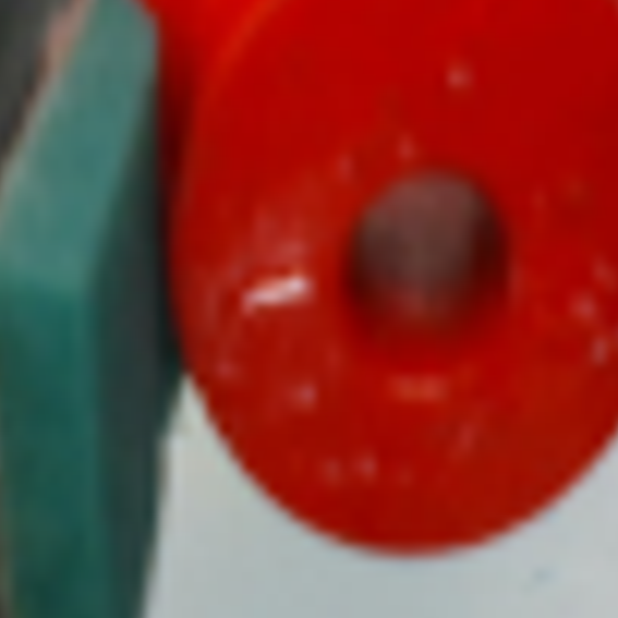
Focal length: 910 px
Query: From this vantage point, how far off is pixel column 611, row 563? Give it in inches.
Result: 11.8 inches
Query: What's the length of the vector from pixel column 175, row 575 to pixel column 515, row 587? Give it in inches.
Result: 4.6 inches
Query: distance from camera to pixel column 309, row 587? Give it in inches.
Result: 11.7 inches
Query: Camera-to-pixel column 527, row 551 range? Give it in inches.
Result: 11.7 inches
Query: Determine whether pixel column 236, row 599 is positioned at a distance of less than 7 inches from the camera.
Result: no
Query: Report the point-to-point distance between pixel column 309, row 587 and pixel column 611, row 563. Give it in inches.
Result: 4.2 inches
